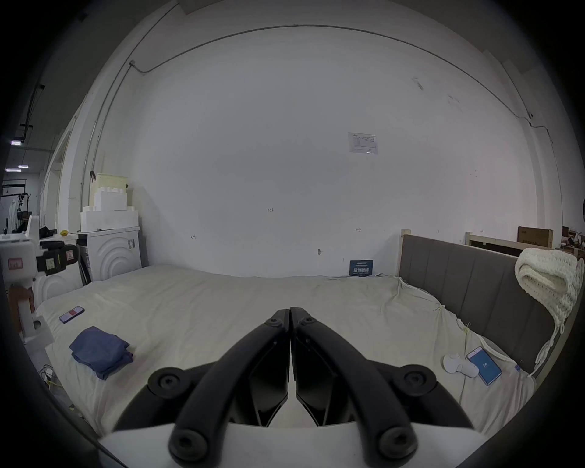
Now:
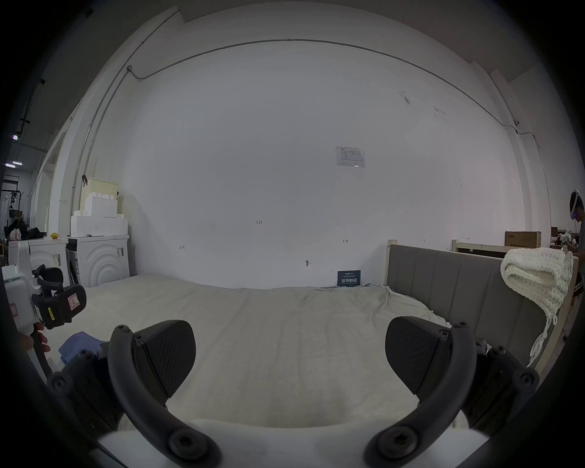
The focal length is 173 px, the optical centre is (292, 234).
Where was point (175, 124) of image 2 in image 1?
[183, 114]
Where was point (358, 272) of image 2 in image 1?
[371, 262]
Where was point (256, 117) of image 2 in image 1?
[265, 104]
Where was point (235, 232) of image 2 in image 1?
[246, 221]
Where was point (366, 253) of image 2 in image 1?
[379, 243]
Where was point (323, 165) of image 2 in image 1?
[335, 152]
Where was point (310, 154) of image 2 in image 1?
[321, 140]
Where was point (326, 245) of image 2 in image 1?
[339, 234]
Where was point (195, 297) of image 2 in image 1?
[206, 286]
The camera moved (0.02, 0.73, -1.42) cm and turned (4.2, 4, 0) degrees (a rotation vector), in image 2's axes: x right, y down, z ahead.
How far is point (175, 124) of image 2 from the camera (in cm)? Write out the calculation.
In image 1: (183, 114)
Lens distortion: too large to triangulate
Depth by eye ≈ 118.4 cm
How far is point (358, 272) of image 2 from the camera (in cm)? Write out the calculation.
In image 1: (371, 262)
Lens distortion: small
Corrected for the turn = (371, 262) rotated by (-4.2, -4, 0) degrees = (358, 274)
Parallax in y = 274 − 272 = 2 px, too small to triangulate
Depth by eye ≈ 119.9 cm
